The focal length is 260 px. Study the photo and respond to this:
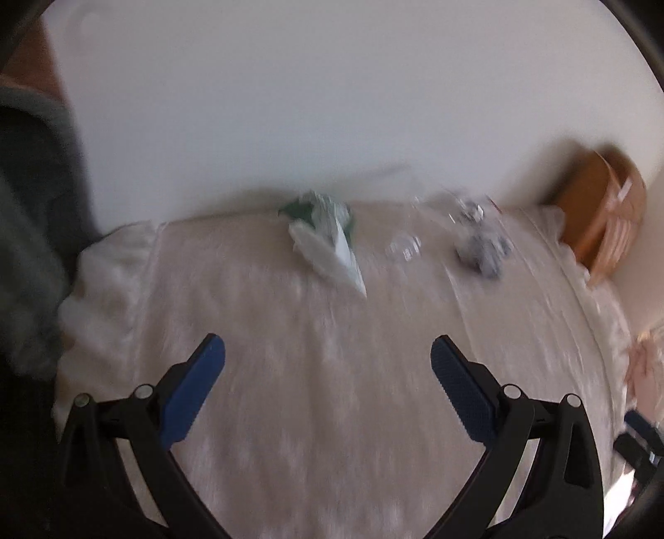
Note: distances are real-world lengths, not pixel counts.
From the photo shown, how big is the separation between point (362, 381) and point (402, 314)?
0.070 metres

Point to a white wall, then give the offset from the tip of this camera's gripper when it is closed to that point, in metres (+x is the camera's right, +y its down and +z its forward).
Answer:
(291, 103), offset (-0.030, -0.180, 0.056)

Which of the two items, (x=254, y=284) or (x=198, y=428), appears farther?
(x=254, y=284)

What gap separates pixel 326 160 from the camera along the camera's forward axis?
0.242 meters

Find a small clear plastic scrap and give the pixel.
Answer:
(403, 249)

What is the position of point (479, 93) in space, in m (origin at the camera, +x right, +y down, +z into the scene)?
(0.167, -0.194, 0.190)

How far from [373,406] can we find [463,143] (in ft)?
0.964

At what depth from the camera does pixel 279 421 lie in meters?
0.152

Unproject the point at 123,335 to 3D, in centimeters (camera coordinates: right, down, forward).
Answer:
(-16.9, 5.4, 15.7)

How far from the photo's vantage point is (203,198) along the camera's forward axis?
240mm

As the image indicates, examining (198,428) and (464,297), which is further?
(464,297)

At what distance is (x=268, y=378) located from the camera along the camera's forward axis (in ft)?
0.556

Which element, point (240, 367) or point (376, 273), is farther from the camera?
point (376, 273)

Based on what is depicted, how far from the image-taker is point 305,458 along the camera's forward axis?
139mm

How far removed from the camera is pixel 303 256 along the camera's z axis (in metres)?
0.237

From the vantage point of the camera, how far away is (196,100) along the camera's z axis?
0.524 feet

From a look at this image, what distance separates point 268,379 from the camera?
16.9cm

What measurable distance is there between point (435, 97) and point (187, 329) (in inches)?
12.37

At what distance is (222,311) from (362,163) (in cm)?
20.0
